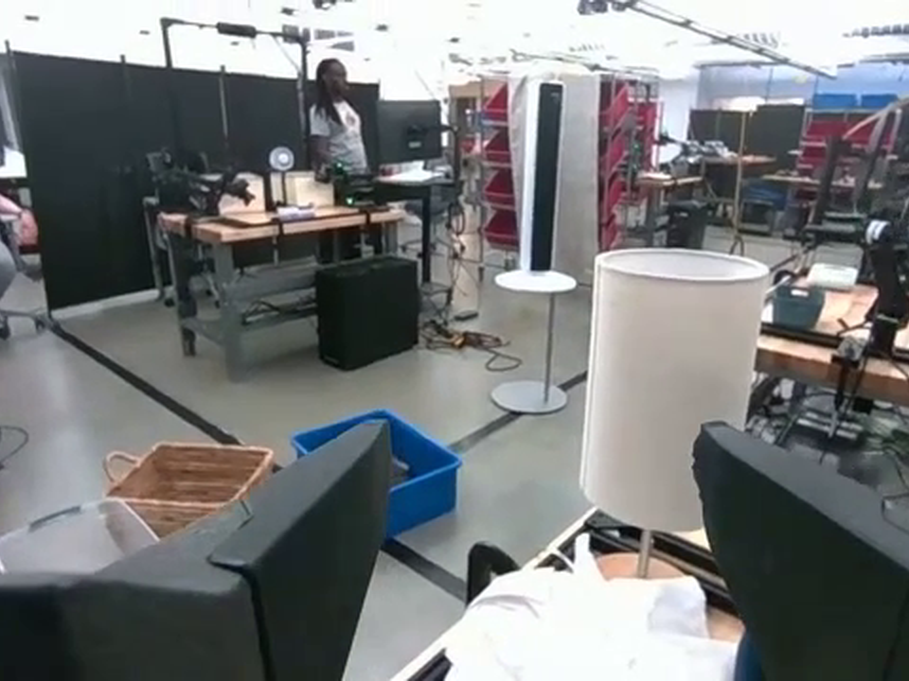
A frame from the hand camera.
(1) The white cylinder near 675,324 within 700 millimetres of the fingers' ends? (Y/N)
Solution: Y.
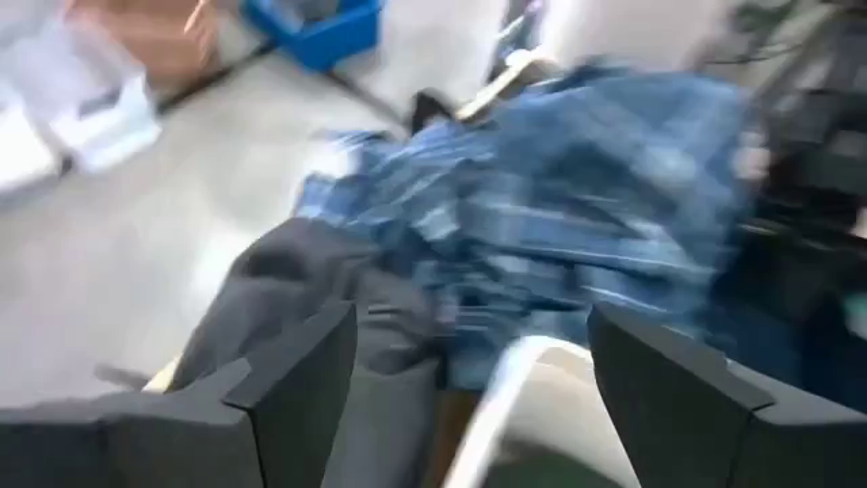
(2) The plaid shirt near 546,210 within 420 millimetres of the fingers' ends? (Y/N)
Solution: Y.
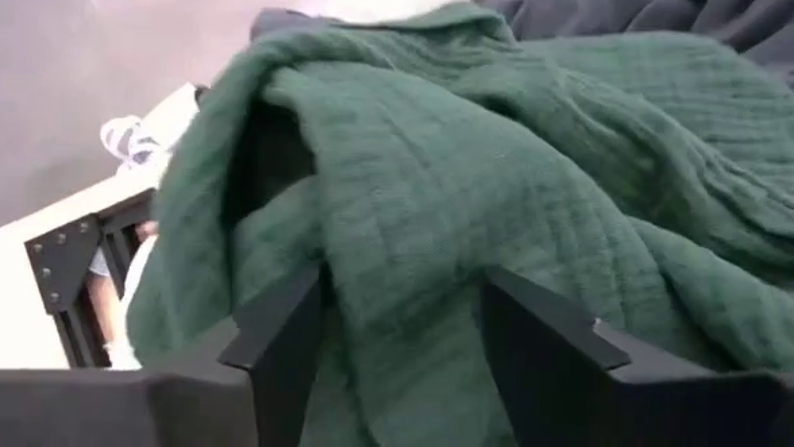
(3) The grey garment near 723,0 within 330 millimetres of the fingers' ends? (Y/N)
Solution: Y.
